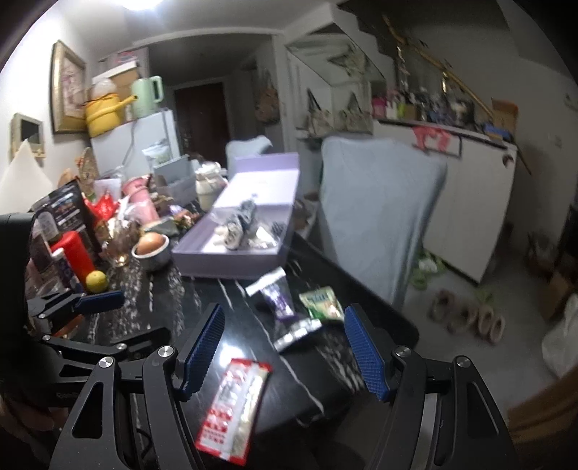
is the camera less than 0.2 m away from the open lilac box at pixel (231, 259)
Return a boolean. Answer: False
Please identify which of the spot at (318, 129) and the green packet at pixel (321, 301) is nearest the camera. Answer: The green packet at pixel (321, 301) is in front.
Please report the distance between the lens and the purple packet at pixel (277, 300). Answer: Close to 0.295 m.
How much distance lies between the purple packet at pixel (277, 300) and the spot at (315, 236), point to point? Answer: Roughly 0.512 m.
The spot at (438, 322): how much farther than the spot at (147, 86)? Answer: The spot at (438, 322) is 0.210 m farther back.
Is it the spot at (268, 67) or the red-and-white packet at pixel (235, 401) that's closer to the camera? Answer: Should be the red-and-white packet at pixel (235, 401).
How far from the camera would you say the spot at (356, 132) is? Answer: Depth: 2.103 m.
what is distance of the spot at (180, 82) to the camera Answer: Maybe 2.742 m.
